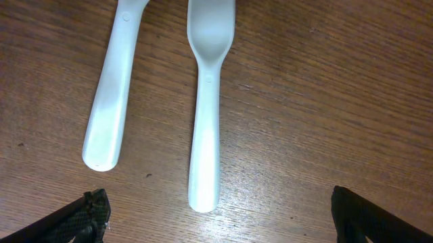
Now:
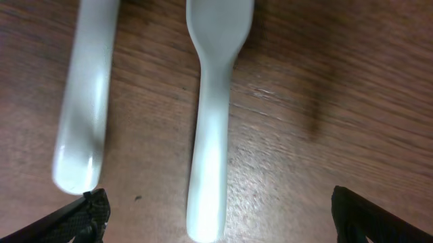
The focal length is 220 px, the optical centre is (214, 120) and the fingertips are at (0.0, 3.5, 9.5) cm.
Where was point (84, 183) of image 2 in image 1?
[106, 162]
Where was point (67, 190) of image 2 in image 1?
[92, 168]
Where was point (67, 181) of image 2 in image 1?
[93, 161]
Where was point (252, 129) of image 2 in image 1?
[238, 115]
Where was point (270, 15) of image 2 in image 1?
[247, 30]
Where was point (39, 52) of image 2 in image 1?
[77, 59]
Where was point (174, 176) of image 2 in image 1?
[177, 156]
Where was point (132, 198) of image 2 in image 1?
[144, 175]
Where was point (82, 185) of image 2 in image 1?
[105, 163]
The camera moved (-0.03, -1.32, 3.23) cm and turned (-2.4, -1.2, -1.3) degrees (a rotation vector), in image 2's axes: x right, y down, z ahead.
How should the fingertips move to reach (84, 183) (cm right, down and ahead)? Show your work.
Same point in image 1: (106, 162)
Lens distortion: small
Without the rotation = (106, 162) rotated by (2.4, 1.2, 1.3) degrees = (112, 150)
Shift in y = 150 - 183 = -33 px
Pixels from centre = 150 - 120 = 30 px
Depth = (focal length * move down - pixels from centre * move ahead) / shift = (220 * (-1.32) - 30 * 3.23) / (-33) = (-290.4 - 96.9) / (-33) = -387.3 / (-33) = 11.7 cm
Right of the camera = (x - centre x) * depth / focal length = (84 - 214) * 11.7 / 220 = -6.9 cm
Down from the camera = (y - centre y) * depth / focal length = (183 - 120) * 11.7 / 220 = 3.4 cm
From the fingertips = (right, down, depth) - fingertips = (-6.9, 3.4, 11.7) - (0.0, 3.5, 9.5) = (-6.9, -0.1, 2.2) cm
Between the fingers? no
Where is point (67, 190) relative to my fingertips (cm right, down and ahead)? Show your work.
Same point in image 1: (92, 168)
Lens distortion: small
Without the rotation = (92, 168) rotated by (2.4, 1.2, 1.3) degrees = (98, 155)
Shift in y = 155 - 190 = -35 px
Pixels from centre = 155 - 120 = 35 px
Depth = (focal length * move down - pixels from centre * move ahead) / shift = (220 * (-1.32) - 35 * 3.23) / (-35) = (-290.4 - 113.05) / (-35) = -403.45 / (-35) = 11.5 cm
Right of the camera = (x - centre x) * depth / focal length = (67 - 214) * 11.5 / 220 = -7.7 cm
Down from the camera = (y - centre y) * depth / focal length = (190 - 120) * 11.5 / 220 = 3.7 cm
From the fingertips = (right, down, depth) - fingertips = (-7.7, 3.7, 11.5) - (0.0, 3.5, 9.5) = (-7.7, 0.2, 2.0) cm
Between the fingers? no
